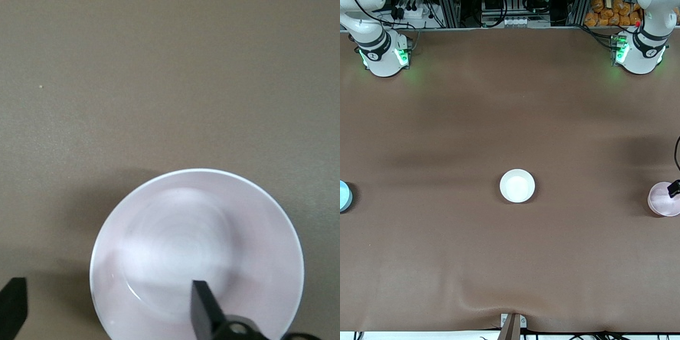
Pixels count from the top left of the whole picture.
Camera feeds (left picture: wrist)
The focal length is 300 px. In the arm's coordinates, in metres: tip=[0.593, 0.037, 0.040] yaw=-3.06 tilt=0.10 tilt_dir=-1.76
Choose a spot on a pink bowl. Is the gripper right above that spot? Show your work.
Pink bowl: pixel (203, 252)
Going straight down, the gripper lands at: (110, 288)
Error right in the picture ≈ 0.064 m
Error up in the picture ≈ 0.016 m
Picture right, in the arm's axes = (cos(yaw), sin(yaw)) = (cos(-3.06), sin(-3.06)) = (-0.997, -0.082)
Picture up, in the arm's axes = (-sin(yaw), cos(yaw)) = (0.082, -0.997)
Move = error right × picture right + error up × picture up = 0.064 × (-0.997, -0.082) + 0.016 × (0.082, -0.997) = (-0.062, -0.021) m
New position = tip + move = (0.593, 0.037) + (-0.062, -0.021) = (0.531, 0.016) m
Distance to move = √((-0.062)² + (-0.021)²) = 0.065 m
Lined up (within 0.02 m)? 0.065 ≥ 0.02, so no
